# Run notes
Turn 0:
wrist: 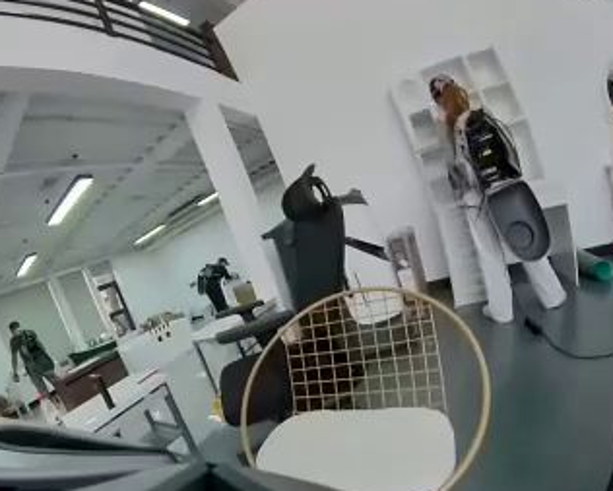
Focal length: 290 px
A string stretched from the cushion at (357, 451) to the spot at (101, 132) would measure 3.26 m.
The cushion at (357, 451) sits 0.51 m from the camera.
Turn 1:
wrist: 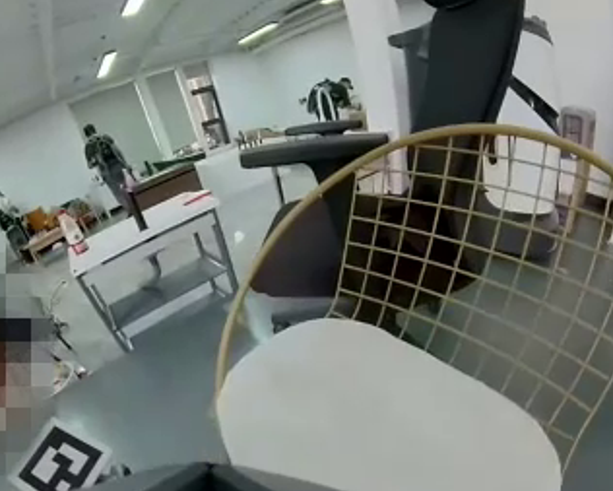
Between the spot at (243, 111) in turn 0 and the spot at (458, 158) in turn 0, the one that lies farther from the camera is the spot at (243, 111) in turn 0.
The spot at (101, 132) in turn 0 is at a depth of 2.47 m.
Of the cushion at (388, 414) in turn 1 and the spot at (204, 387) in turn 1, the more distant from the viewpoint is the spot at (204, 387) in turn 1.
